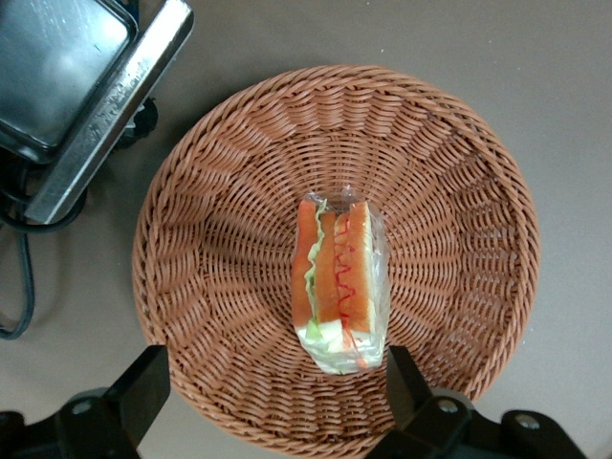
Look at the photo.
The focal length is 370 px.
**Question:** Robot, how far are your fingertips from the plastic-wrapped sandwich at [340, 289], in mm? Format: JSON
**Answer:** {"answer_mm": 55}

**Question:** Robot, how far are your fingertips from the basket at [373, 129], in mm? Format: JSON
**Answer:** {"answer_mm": 190}

